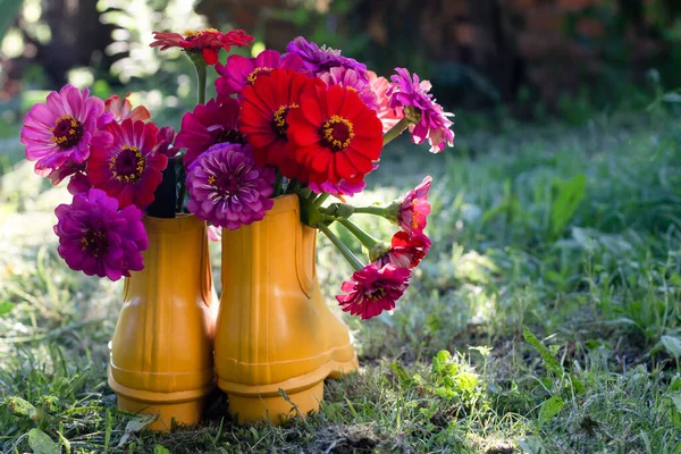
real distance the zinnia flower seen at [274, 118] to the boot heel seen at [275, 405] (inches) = 9
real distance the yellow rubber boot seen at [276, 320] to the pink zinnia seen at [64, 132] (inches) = 8
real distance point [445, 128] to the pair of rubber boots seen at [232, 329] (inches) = 9
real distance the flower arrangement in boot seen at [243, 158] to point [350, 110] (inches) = 3
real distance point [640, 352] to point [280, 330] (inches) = 14
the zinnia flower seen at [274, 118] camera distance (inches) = 33
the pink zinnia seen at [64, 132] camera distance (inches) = 34
